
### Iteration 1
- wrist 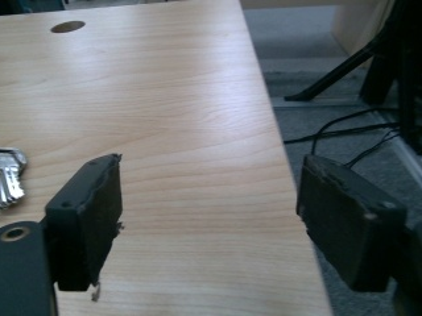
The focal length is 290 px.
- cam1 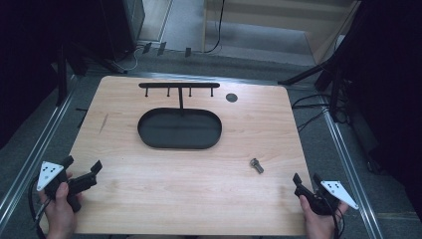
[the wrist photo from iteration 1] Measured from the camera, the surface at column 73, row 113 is 232 mm away.

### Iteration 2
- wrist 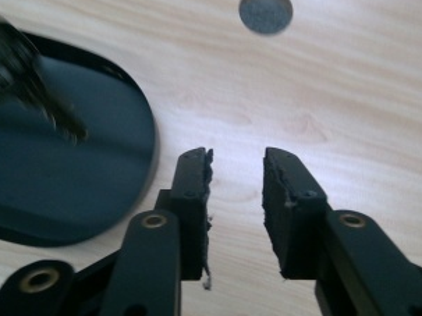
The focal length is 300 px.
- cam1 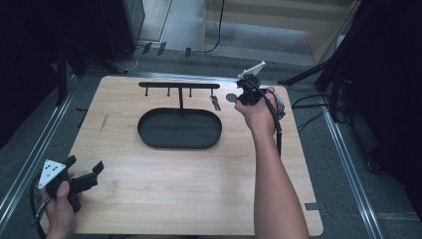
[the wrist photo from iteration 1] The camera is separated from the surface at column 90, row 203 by 68 mm.
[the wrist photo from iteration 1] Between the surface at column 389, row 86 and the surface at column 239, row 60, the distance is 1196 mm.
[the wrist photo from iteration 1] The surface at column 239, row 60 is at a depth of 295 mm.
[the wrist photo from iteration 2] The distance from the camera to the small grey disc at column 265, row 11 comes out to 274 mm.
